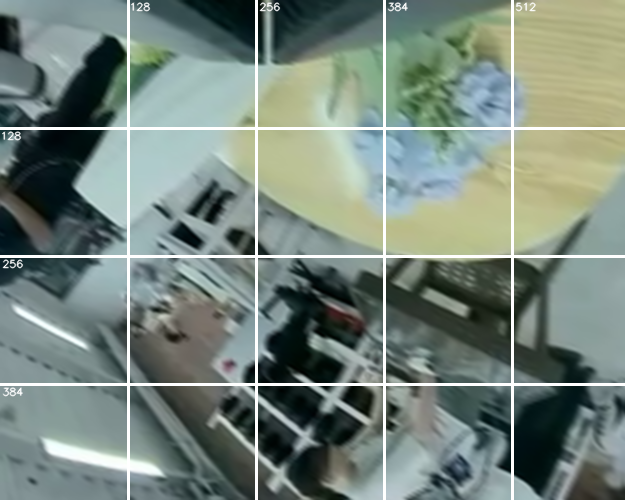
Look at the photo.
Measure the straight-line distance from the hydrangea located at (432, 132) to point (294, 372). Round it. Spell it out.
Three hundred thirty centimetres

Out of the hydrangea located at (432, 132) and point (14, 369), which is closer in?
The hydrangea located at (432, 132)

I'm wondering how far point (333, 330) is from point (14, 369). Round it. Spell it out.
Three hundred fifty-three centimetres

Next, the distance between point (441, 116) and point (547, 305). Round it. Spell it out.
One hundred three centimetres

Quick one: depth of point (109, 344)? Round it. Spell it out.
Four hundred thirty-three centimetres

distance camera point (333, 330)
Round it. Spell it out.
Three hundred sixty-six centimetres

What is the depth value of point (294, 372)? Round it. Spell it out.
Three hundred twenty-three centimetres

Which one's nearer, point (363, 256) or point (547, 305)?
Point (547, 305)

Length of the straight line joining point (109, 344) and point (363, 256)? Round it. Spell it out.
Three hundred eighty-three centimetres

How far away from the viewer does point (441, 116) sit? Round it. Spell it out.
Seventeen centimetres

